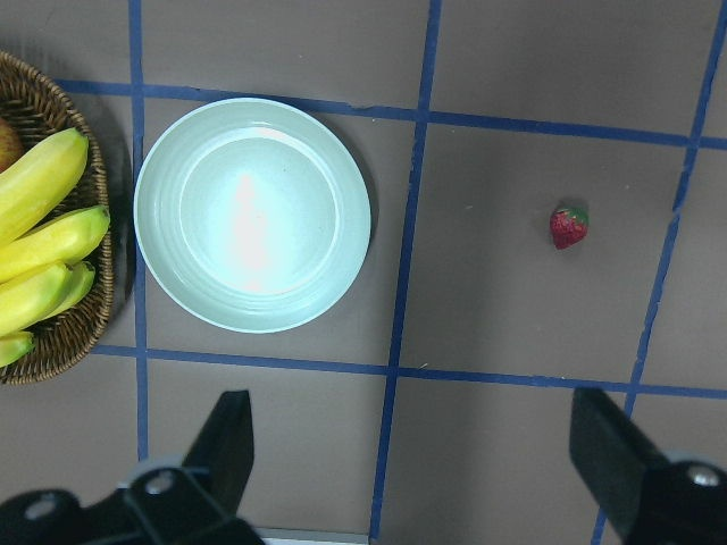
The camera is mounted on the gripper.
**Is the small red strawberry to the gripper's left or to its right?
A) left
B) right**
B

**Is the plate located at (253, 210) leftward or rightward of the gripper?
A) left
B) right**
A

**How far past the fingertips, in the pointing direction, is the plate?
A) 5.9 inches
B) 12.2 inches
C) 2.8 inches**
B

**How much does the wrist need to advance for the fingertips to be even with the small red strawberry?
A) 2.6 inches
B) 25.9 inches
C) 12.0 inches
D) 5.5 inches**
C

